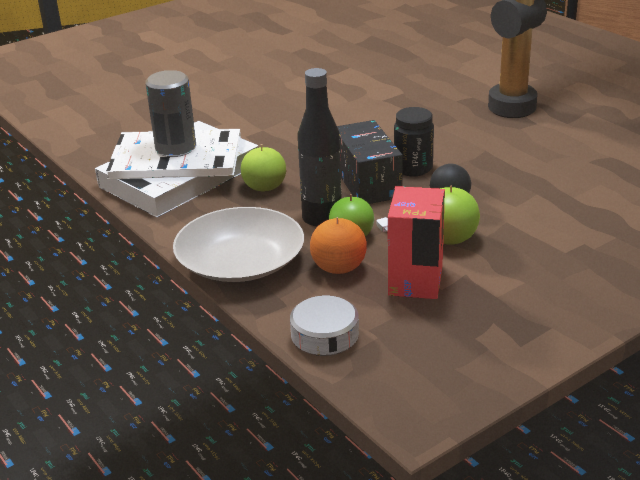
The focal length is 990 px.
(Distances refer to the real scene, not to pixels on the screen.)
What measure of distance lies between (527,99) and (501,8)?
168 millimetres

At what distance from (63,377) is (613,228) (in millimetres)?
1618

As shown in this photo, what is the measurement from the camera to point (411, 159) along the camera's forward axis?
1550mm

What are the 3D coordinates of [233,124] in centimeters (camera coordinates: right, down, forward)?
(-15.4, -20.6, 175.9)

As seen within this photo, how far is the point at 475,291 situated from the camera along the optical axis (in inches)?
51.35

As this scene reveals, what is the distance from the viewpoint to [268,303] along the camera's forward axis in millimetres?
1300

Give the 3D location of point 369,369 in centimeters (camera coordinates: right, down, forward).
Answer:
(5.9, 15.5, 118.0)

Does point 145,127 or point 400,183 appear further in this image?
point 145,127

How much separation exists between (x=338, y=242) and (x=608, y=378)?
1401 millimetres

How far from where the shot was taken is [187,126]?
1.537m

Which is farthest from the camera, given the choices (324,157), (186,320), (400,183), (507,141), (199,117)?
(186,320)

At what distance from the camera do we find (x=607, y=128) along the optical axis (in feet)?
5.535

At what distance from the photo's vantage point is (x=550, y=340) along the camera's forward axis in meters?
1.212

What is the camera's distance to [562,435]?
231.1 cm

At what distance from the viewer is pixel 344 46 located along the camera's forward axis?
205.0cm

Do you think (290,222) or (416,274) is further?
(290,222)

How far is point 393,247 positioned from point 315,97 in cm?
25.0
